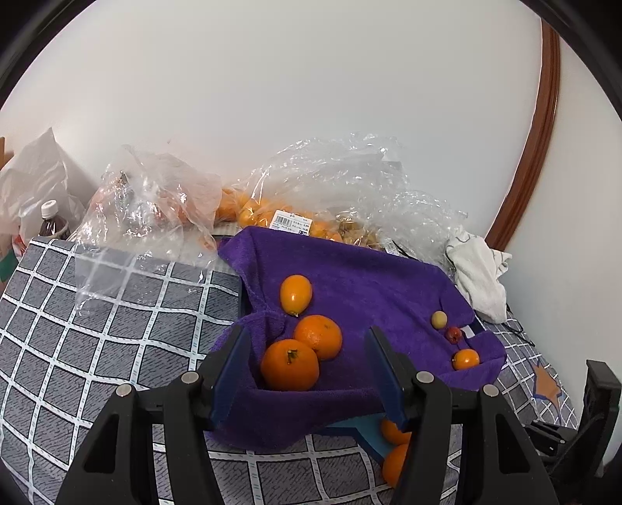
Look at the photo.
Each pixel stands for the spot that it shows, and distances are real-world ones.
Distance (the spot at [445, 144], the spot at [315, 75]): 323 mm
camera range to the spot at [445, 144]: 419 mm
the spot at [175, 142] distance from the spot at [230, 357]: 408 mm
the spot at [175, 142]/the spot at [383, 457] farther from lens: the spot at [175, 142]
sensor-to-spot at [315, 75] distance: 311 mm
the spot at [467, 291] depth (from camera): 380 mm
